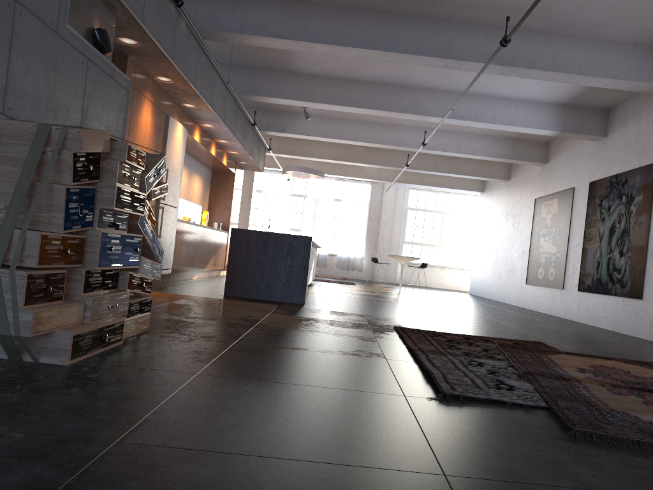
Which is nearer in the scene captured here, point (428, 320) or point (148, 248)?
point (148, 248)

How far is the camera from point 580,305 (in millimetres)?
10717

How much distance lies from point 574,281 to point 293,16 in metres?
7.33

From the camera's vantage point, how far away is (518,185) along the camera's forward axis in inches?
603

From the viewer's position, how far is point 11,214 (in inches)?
107

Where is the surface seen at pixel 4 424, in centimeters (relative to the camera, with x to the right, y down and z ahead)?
(-117, 57, 192)

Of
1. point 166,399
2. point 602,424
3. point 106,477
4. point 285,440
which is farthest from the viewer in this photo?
point 602,424

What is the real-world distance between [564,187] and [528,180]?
8.07ft

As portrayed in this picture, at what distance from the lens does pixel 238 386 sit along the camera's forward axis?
9.18 feet

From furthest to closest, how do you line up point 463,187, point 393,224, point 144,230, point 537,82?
point 393,224
point 463,187
point 537,82
point 144,230

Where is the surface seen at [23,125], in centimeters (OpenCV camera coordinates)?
(-170, -68, 293)

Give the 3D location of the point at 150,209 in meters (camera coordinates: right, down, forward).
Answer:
(-1.50, -0.36, 4.23)

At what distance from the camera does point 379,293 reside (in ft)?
42.6

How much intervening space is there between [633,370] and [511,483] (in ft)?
11.1

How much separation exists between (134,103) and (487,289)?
1283 cm

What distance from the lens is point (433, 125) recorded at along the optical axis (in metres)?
12.9

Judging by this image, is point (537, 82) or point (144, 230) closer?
point (144, 230)

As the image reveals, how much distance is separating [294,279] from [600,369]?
441 cm

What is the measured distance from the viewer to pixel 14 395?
2.25 m

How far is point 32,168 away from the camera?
9.27 ft

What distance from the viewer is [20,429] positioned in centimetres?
189

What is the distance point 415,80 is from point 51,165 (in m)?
8.02

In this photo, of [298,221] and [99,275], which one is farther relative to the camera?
[298,221]
